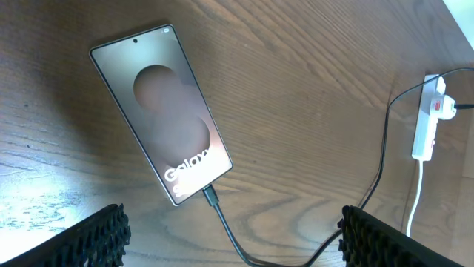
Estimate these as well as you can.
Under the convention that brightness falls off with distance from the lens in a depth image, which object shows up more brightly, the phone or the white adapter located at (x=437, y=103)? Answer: the phone
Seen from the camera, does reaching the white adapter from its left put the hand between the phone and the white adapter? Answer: yes
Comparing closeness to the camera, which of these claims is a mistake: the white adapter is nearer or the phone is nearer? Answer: the white adapter is nearer
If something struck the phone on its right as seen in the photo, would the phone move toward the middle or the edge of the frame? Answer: the edge
